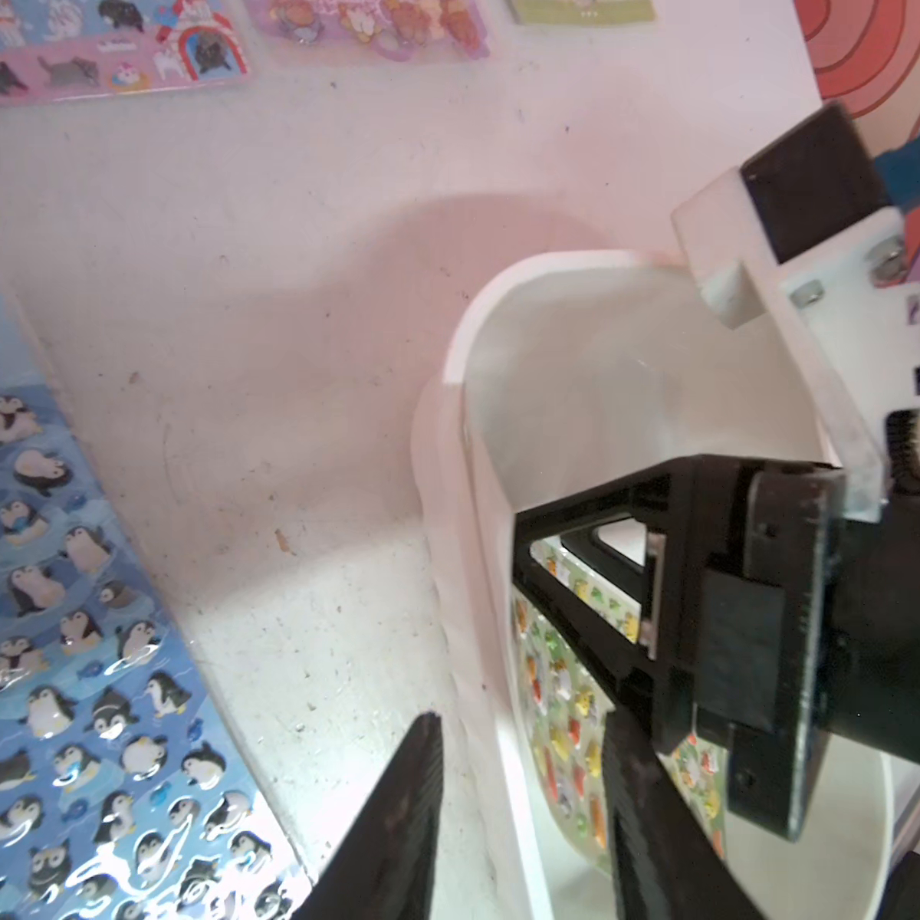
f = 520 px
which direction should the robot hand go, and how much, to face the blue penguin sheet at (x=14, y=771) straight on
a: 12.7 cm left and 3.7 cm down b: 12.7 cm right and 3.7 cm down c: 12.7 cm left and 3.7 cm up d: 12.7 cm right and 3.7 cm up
a
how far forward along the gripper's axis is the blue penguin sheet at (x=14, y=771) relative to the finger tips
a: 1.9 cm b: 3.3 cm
a
